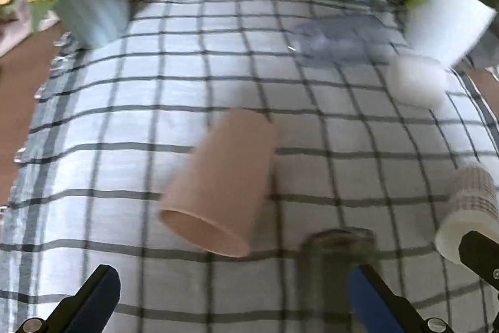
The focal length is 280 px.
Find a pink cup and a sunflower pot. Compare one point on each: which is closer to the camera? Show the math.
Pink cup: pixel (213, 204), depth ≈ 17.9 cm
Sunflower pot: pixel (92, 7), depth ≈ 29.2 cm
Depths: 17.9 < 29.2
Closer: pink cup
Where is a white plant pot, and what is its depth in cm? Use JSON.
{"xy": [447, 25], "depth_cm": 26.6}
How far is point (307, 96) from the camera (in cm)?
30.5
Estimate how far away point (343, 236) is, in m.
0.236
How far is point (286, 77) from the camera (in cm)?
31.8
